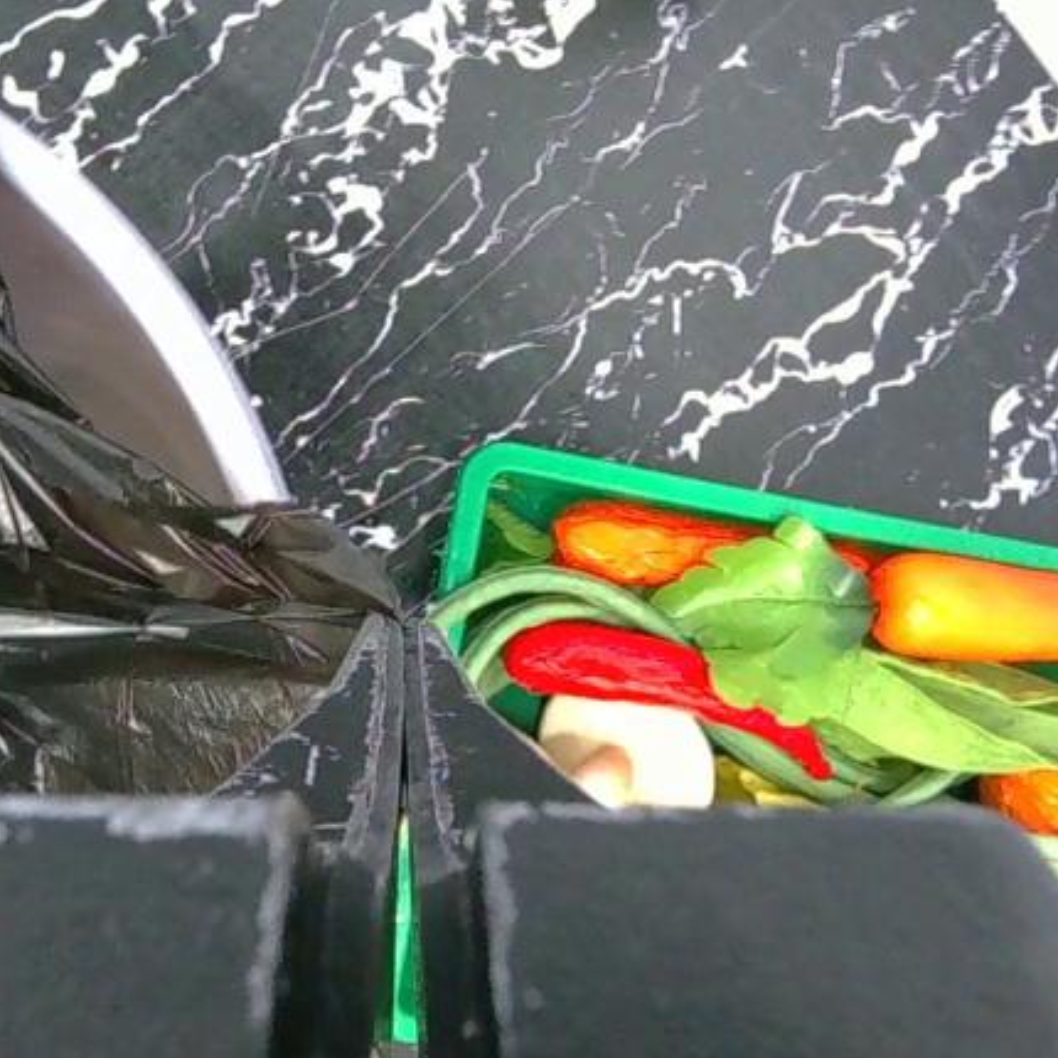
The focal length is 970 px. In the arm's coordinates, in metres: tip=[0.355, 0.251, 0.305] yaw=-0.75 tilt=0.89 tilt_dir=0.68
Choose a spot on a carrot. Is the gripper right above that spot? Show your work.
Carrot: at (946, 606)
Where the gripper would land: (310, 571)
Error right in the image: about 0.260 m
Error up in the image: about -0.017 m
Image right, in the arm's axes = (cos(yaw), sin(yaw)) = (cos(-0.75), sin(-0.75)) = (0.732, -0.682)
Image up, in the arm's axes = (-sin(yaw), cos(yaw)) = (0.682, 0.732)
Move = error right * image right + error up * image up = 0.260 * (0.732, -0.682) + (-0.017) * (0.682, 0.732) = (0.179, -0.190) m
New position = tip + move = (0.355, 0.251) + (0.179, -0.190) = (0.534, 0.061) m
Length of the move = sqrt(0.179^2 + (-0.190)^2) = 0.261 m
Lined up (within 0.02 m)? 0.261 >= 0.02, so no
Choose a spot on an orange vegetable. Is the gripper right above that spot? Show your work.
Orange vegetable: at (1044, 803)
Where the gripper would land: (310, 571)
Error right in the image: about 0.324 m
Error up in the image: about -0.108 m
Image right, in the arm's axes = (cos(yaw), sin(yaw)) = (cos(-0.75), sin(-0.75)) = (0.732, -0.682)
Image up, in the arm's axes = (-sin(yaw), cos(yaw)) = (0.682, 0.732)
Move = error right * image right + error up * image up = 0.324 * (0.732, -0.682) + (-0.108) * (0.682, 0.732) = (0.164, -0.300) m
New position = tip + move = (0.355, 0.251) + (0.164, -0.300) = (0.519, -0.049) m
Length of the move = sqrt(0.164^2 + (-0.300)^2) = 0.342 m
Lined up (within 0.02 m)? 0.342 >= 0.02, so no
